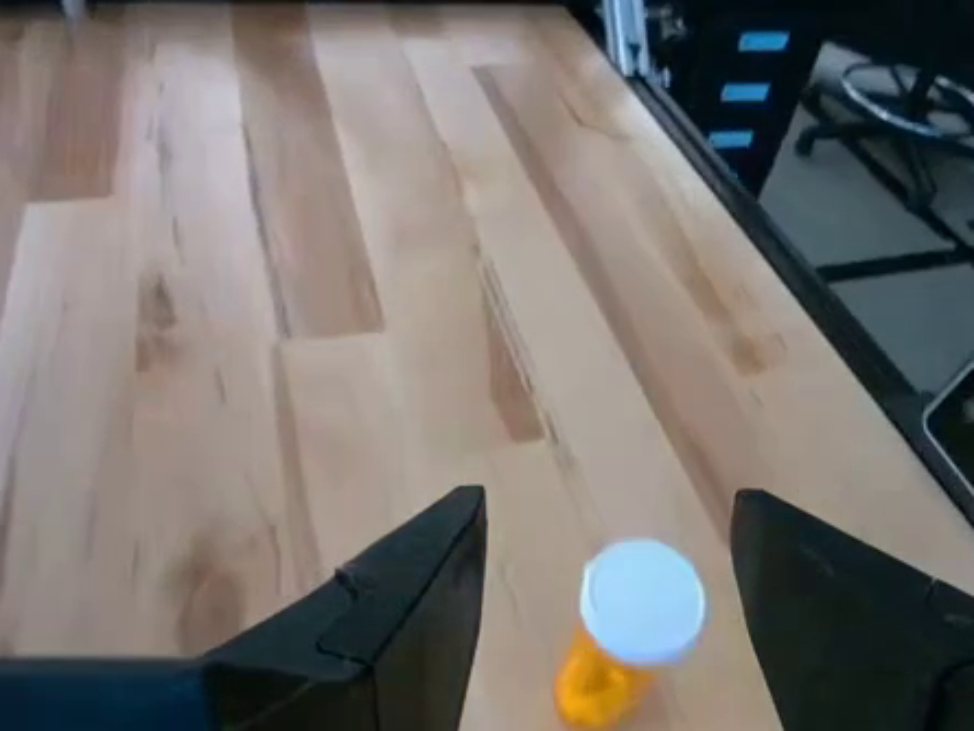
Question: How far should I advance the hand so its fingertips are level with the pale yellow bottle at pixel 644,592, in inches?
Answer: 1.2

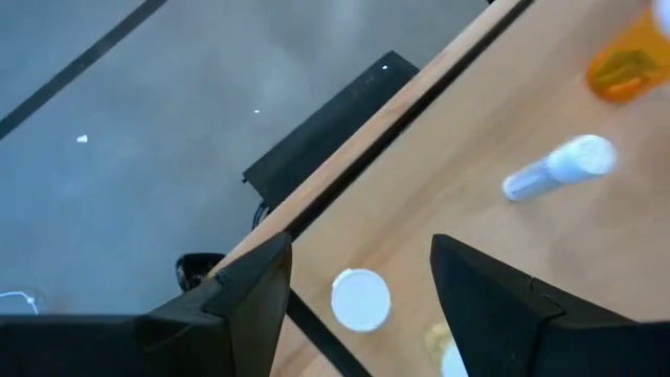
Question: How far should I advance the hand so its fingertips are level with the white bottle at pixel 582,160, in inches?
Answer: 1.7

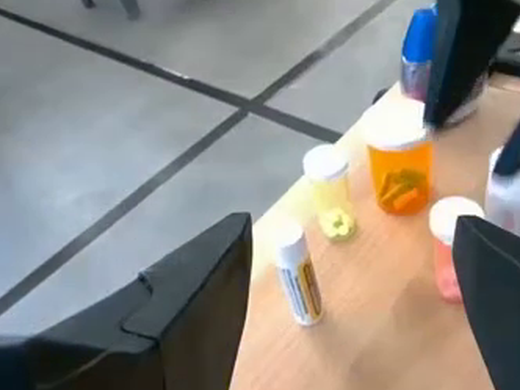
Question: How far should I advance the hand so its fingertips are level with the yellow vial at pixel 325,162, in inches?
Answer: 7.4

